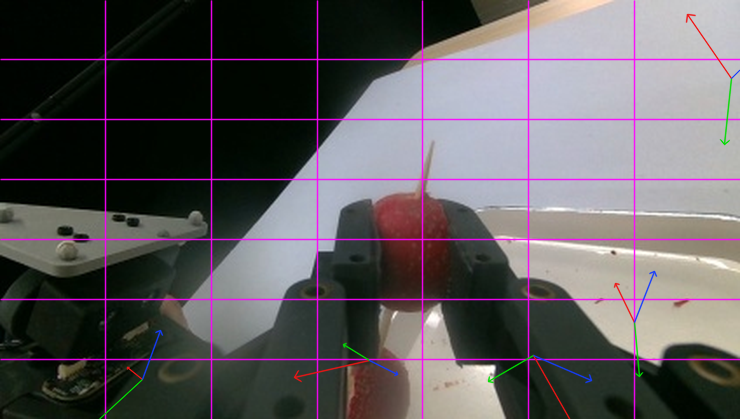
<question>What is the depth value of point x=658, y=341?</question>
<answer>Point x=658, y=341 sits about 136 mm away.</answer>
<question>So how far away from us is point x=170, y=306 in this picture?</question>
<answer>That's 184 mm.</answer>
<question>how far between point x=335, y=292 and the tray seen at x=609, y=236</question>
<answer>Straight line: 152 mm.</answer>
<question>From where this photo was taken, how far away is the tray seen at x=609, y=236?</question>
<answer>Close to 169 mm.</answer>
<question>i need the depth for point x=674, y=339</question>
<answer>The camera is 134 mm from point x=674, y=339.</answer>
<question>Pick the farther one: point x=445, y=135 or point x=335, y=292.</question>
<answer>Point x=445, y=135 sits farther back.</answer>
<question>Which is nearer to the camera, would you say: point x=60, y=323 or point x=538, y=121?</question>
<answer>Point x=60, y=323.</answer>
